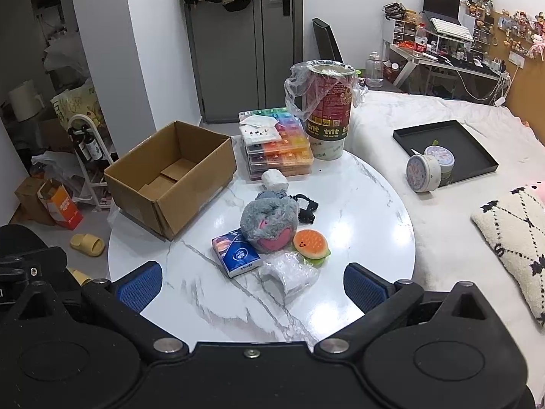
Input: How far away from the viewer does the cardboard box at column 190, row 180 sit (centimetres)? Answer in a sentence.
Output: Its depth is about 45.8 cm.
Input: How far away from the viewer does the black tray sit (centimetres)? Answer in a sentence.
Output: Its depth is about 95.8 cm.
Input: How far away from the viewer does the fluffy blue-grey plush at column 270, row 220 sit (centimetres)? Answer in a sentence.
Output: Its depth is about 42.2 cm.
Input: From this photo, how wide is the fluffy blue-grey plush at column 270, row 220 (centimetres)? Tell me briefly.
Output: About 9.6 cm across.
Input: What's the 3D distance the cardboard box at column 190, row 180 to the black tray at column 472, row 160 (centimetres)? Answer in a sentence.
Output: The distance is about 118.9 cm.
